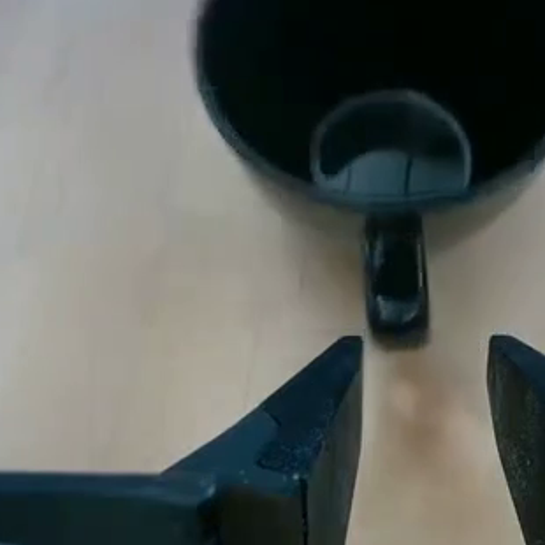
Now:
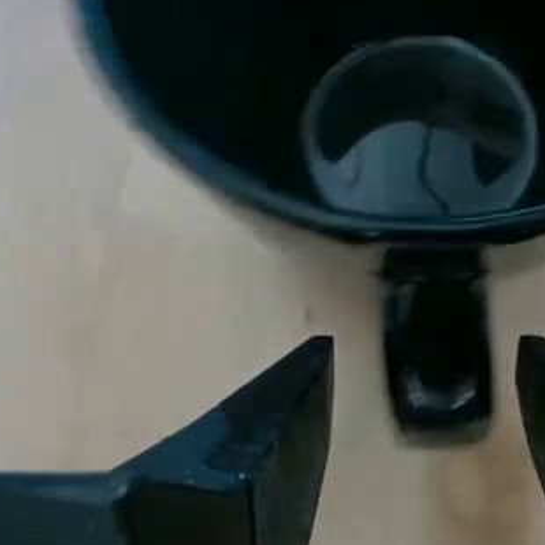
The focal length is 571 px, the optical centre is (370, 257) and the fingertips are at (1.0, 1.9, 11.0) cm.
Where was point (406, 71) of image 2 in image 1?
[383, 114]
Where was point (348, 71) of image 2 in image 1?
[341, 117]
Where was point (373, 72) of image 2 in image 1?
[358, 120]
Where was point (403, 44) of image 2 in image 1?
[381, 95]
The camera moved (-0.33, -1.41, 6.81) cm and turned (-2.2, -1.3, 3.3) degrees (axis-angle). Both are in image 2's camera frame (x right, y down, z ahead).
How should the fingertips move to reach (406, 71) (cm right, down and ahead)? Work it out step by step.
Same point in image 1: (383, 114)
Lens distortion: small
With the camera's turn undone = (383, 114) rotated by (2.2, 1.3, -3.3) degrees = (387, 89)
Disparity in x = 387 − 406 = -19 px
Pixels from centre = 387 − 370 = 17 px
Depth = (focal length × move right − pixels from centre × move ahead) / disparity = (571 × (-0.33) − 17 × 6.81) / (-19) = (-188.43 − 115.77) / (-19) = -304.2 / (-19) = 16.0 cm
Right of the camera = (x − centre x) × depth / focal length = (406 − 370) × 16.0 / 571 = 1.0 cm
Down from the camera = (y − centre y) × depth / focal length = (71 − 257) × 16.0 / 571 = -5.2 cm
Offset = (right, down, depth) − fingertips = (1.0, -5.2, 16.0) − (1.0, 1.9, 11.0) = (0.0, -7.1, 5.0) cm
Between the fingers? no
